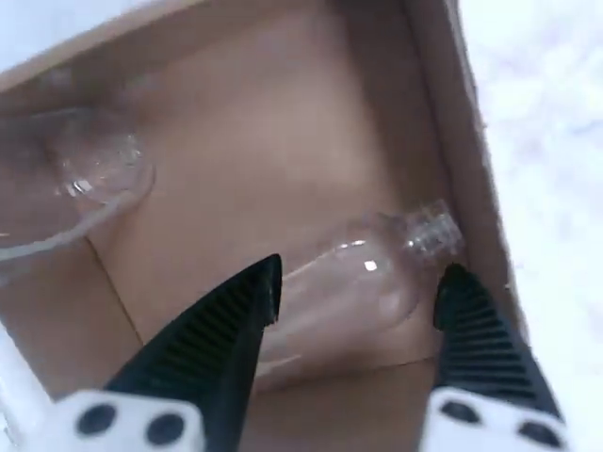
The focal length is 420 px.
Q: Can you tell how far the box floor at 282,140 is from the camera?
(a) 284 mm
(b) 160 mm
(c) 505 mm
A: (b)
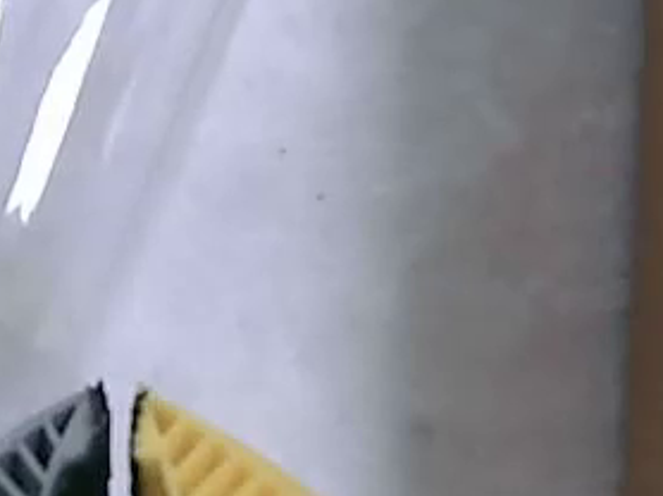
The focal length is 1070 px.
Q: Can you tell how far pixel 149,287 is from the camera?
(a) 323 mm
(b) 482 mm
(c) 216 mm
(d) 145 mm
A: (d)
